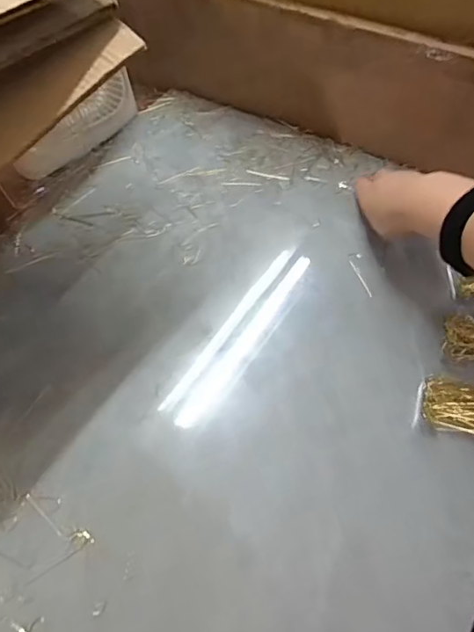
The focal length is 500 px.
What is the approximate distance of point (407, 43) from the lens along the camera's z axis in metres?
0.52

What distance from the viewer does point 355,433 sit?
1.420 feet

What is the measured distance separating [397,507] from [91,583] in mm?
249

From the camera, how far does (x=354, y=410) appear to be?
444 mm

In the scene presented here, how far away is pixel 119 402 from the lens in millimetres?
482

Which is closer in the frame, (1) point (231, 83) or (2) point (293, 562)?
(2) point (293, 562)

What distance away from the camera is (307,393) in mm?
455

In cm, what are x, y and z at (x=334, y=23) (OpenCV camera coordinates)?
(10.4, -31.1, 55.3)

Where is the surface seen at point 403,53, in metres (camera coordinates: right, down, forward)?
(0.171, -0.269, 0.529)

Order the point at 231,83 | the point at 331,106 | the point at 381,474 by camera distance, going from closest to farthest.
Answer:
the point at 381,474 → the point at 331,106 → the point at 231,83

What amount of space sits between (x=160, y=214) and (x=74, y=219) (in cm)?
10.4

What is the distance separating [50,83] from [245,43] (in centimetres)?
31.7

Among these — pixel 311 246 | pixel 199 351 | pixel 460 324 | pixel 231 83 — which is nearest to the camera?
pixel 460 324

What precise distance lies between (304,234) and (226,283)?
0.350ft

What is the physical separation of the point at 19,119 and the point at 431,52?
0.39 metres

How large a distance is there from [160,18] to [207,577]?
676 millimetres

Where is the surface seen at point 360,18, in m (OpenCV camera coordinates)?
(0.127, -0.305, 0.534)

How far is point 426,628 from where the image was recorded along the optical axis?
342mm

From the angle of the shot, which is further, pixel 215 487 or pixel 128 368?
pixel 128 368

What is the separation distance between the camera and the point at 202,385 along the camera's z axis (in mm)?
480

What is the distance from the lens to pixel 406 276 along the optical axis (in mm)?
534

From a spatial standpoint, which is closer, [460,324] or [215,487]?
[215,487]

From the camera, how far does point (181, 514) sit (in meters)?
0.41
